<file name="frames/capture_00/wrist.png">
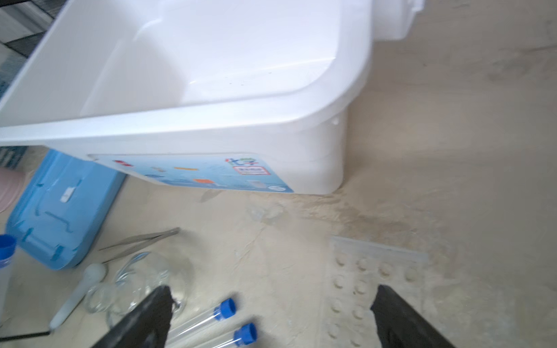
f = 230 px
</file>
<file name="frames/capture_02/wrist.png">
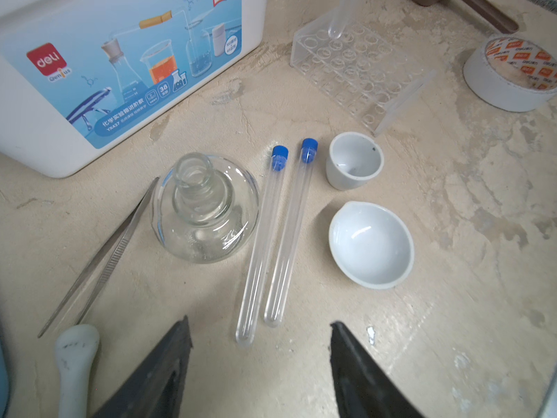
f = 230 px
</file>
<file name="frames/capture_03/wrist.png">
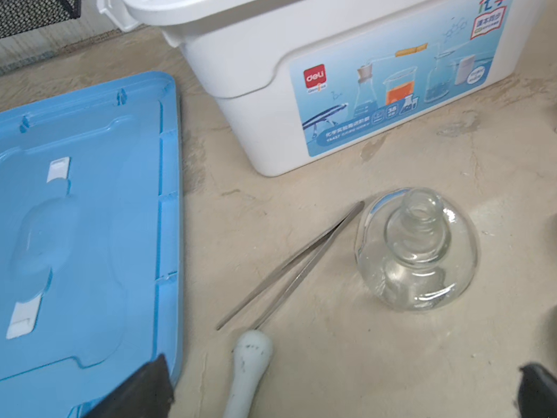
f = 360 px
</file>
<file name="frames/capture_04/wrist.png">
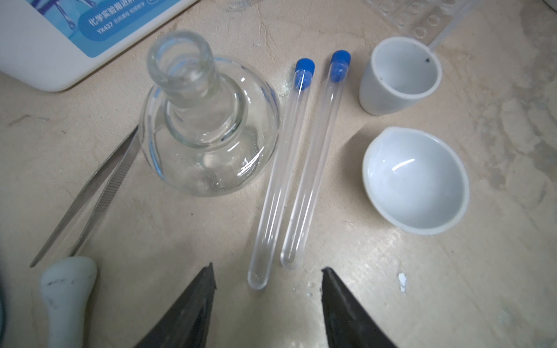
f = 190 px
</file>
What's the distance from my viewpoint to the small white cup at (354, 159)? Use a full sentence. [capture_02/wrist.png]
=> The z-distance from the camera to the small white cup at (354, 159) is 22.5 cm.
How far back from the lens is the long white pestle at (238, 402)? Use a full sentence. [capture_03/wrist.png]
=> By my estimate, the long white pestle at (238, 402) is 23.1 cm from the camera.
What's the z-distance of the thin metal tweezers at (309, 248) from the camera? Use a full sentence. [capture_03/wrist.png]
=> The thin metal tweezers at (309, 248) appear at a camera distance of 28.4 cm.
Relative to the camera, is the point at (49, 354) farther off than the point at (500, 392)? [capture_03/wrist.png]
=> Yes
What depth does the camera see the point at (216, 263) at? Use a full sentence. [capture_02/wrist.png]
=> The depth of the point at (216, 263) is 19.5 cm.
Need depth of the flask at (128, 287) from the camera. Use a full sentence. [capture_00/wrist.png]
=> Relative to the camera, the flask at (128, 287) sits at a depth of 21.5 cm.
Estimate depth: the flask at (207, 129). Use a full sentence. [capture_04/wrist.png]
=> Along the camera's viewing axis, the flask at (207, 129) is 9.0 cm out.
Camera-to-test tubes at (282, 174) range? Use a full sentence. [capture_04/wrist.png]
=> The z-distance from the camera to the test tubes at (282, 174) is 14.8 cm.
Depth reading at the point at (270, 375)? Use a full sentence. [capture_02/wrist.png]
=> Looking through the camera, the point at (270, 375) is about 17.3 cm away.
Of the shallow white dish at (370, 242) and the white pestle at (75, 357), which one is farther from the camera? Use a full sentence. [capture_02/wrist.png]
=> Between the shallow white dish at (370, 242) and the white pestle at (75, 357), the one that lies farther from the camera is the shallow white dish.
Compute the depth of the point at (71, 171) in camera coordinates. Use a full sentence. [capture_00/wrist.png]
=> Looking through the camera, the point at (71, 171) is about 42.7 cm away.
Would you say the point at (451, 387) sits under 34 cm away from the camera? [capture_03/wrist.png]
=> Yes
